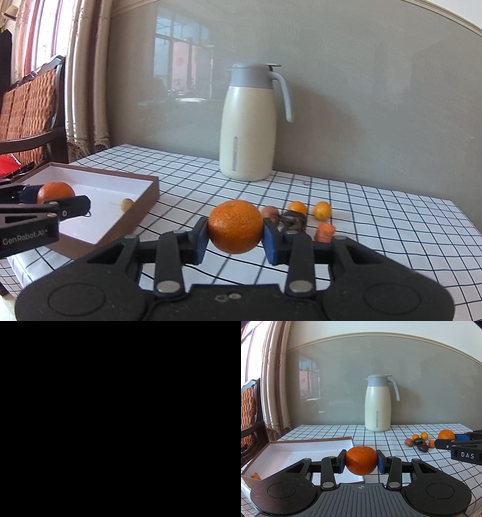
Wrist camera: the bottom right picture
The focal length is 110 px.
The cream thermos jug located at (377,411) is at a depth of 511 millimetres.
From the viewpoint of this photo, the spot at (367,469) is 117 millimetres away.
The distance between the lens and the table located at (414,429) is 563 millimetres.
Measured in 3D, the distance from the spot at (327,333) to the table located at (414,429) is 799 millimetres.
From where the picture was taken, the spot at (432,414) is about 625 millimetres away.
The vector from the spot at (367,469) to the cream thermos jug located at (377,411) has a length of 415 millimetres.
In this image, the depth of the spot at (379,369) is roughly 580 millimetres.
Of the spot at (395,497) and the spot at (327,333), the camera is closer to the spot at (395,497).
